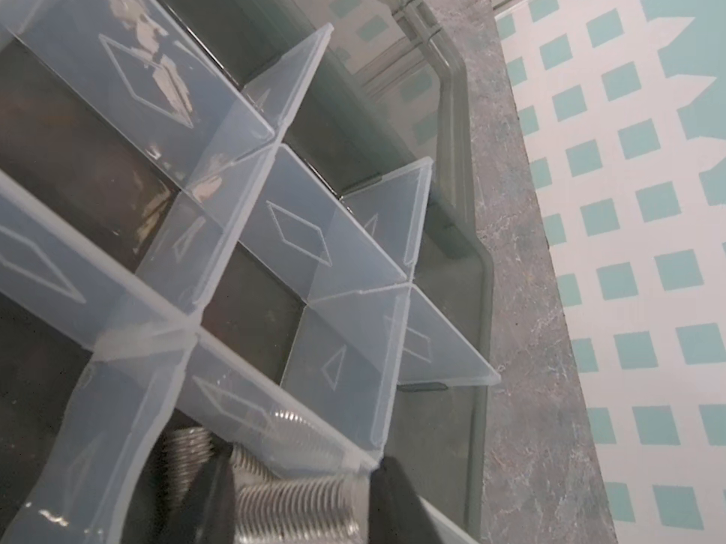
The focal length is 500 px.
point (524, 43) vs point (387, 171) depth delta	354 millimeters
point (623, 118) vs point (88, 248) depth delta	430 millimeters
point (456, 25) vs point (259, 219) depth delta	273 millimeters
